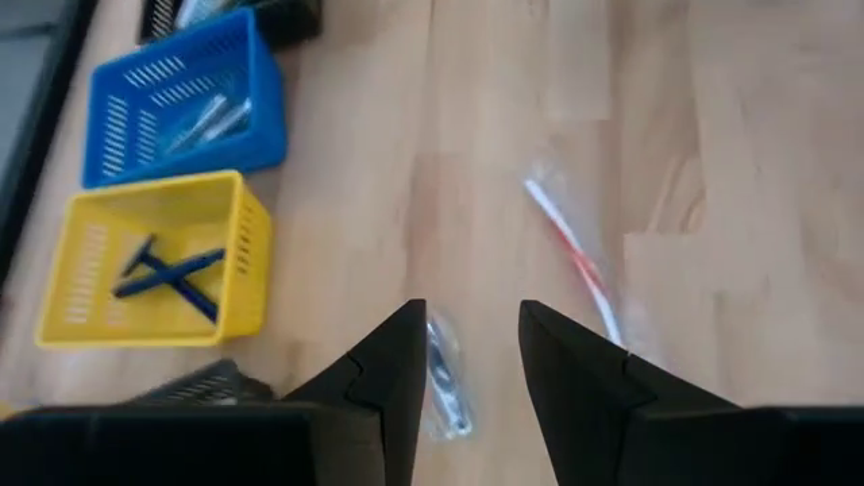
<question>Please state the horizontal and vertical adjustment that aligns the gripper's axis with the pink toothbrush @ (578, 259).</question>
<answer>right: 7.8 centimetres, down: 4.4 centimetres</answer>
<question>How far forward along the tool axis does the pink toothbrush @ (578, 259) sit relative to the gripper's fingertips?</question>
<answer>around 15.6 centimetres</answer>
